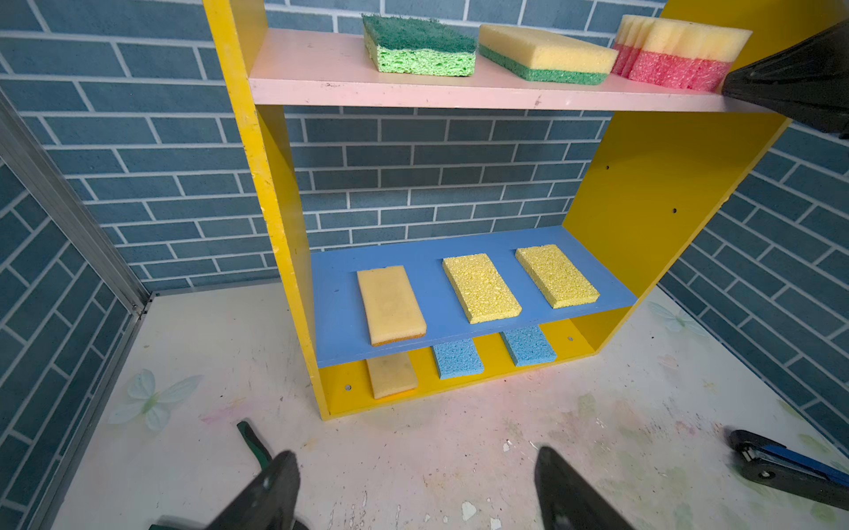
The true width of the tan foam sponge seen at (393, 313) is 68 millimetres.
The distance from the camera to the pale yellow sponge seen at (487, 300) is 420 millimetres.
